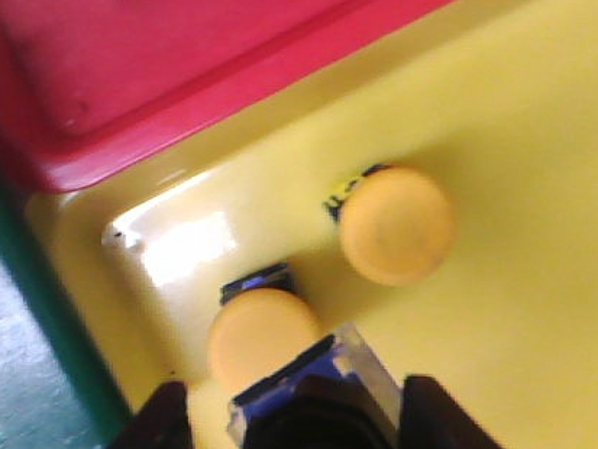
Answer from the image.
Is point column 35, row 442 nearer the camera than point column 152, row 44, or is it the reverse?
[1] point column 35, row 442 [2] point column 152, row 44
[1] point column 35, row 442
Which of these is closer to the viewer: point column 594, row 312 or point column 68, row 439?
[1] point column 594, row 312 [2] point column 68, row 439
[2] point column 68, row 439
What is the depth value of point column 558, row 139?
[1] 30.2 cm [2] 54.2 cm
[1] 30.2 cm
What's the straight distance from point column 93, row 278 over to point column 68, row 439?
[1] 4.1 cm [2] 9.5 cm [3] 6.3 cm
[3] 6.3 cm
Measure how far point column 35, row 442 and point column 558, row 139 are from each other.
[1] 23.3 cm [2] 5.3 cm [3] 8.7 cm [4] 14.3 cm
[1] 23.3 cm
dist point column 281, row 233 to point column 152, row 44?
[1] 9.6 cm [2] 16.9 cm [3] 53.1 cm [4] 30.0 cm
[1] 9.6 cm
